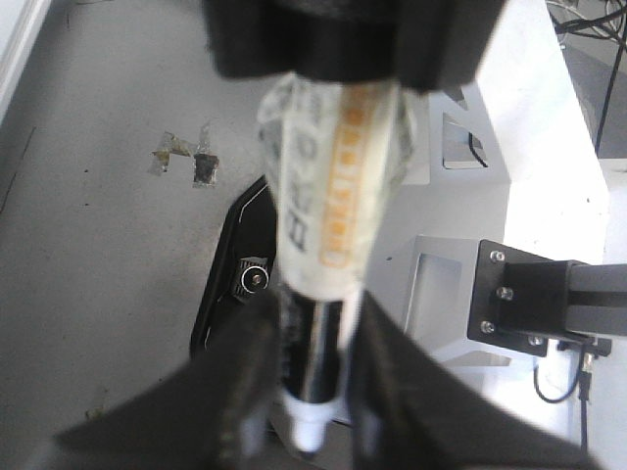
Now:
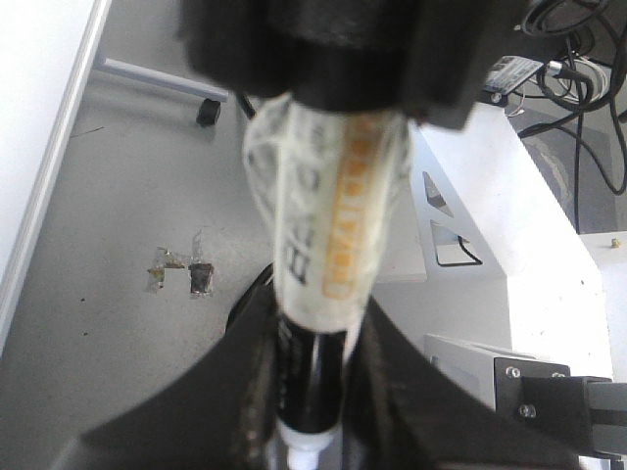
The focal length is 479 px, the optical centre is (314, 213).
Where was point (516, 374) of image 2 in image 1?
[500, 258]
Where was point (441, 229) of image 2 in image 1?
[452, 127]
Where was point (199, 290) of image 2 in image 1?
[202, 180]
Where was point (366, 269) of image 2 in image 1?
moved
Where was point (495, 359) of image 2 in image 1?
[481, 242]
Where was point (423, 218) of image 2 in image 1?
[436, 111]
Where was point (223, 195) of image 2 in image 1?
[237, 88]
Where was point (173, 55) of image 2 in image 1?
out of view
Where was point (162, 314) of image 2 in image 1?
[163, 197]
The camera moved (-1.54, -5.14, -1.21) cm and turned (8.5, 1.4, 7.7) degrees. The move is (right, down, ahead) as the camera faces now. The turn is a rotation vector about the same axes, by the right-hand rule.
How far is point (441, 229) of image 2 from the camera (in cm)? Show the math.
In image 1: (452, 127)
Lens distortion: small
Corrected for the turn = (452, 127) rotated by (-8.5, -1.4, -7.7) degrees = (429, 183)
Parallax in y = 183 − 229 = -46 px
Pixels from centre = 183 − 213 = -30 px
Depth = (focal length × move down − pixels from centre × move ahead) ÷ parallax = (479 × (-5.14) − (-30) × (-1.21)) ÷ (-46) = (-2462.06 − 36.3) ÷ (-46) = -2498.36 ÷ (-46) = 54.3 cm
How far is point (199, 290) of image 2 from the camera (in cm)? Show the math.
In image 1: (202, 180)
Lens distortion: small
Corrected for the turn = (202, 180) rotated by (-8.5, -1.4, -7.7) degrees = (191, 267)
Parallax in y = 267 − 290 = -23 px
Pixels from centre = 267 − 213 = 54 px
Depth = (focal length × move down − pixels from centre × move ahead) ÷ parallax = (479 × (-5.14) − 54 × (-1.21)) ÷ (-23) = (-2462.06 − (-65.34)) ÷ (-23) = -2396.72 ÷ (-23) = 104.2 cm
